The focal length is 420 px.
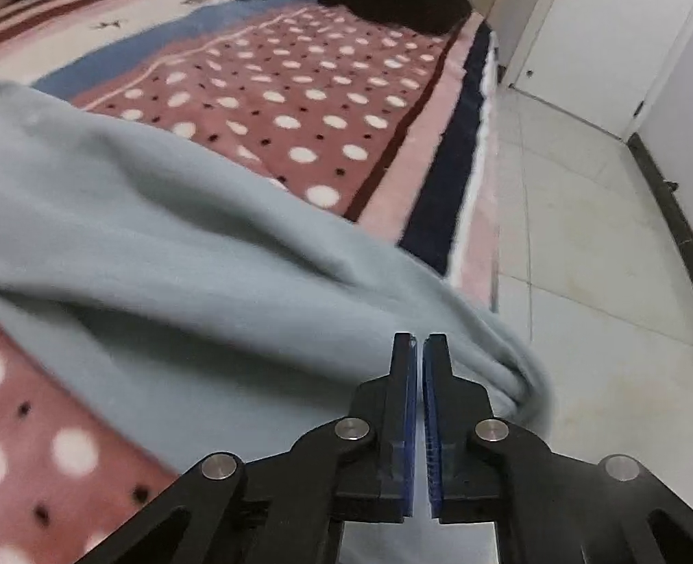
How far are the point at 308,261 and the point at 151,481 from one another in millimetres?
122

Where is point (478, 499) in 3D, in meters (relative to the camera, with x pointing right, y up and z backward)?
(0.022, -0.039, -0.065)

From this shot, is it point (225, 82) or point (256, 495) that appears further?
point (225, 82)

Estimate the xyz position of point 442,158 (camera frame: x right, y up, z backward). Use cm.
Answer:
(8.1, 10.4, -34.3)

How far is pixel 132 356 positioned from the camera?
0.17 meters

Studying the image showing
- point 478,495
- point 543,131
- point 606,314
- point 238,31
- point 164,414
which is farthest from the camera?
point 543,131

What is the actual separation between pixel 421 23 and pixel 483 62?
0.12 meters

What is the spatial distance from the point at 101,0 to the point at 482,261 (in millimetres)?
727

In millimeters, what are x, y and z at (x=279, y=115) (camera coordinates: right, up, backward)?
(-58, 132, -323)

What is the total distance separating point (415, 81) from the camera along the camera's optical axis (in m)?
0.44

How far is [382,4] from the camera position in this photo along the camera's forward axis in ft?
1.88

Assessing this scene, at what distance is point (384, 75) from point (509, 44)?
205.7 centimetres

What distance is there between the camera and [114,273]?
166mm

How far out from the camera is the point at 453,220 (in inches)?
11.62

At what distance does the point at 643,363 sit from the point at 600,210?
2.431 ft

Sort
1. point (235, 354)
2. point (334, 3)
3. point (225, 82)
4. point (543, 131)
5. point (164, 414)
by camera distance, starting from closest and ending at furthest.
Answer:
point (164, 414) < point (235, 354) < point (225, 82) < point (334, 3) < point (543, 131)

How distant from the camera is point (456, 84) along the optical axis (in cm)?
46.6

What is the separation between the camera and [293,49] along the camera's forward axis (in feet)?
1.43

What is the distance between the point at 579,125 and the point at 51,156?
2495mm

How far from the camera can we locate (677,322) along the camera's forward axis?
1.07 m

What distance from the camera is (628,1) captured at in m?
1.52

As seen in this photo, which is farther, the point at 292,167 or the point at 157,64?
the point at 157,64

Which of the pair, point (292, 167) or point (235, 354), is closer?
point (235, 354)
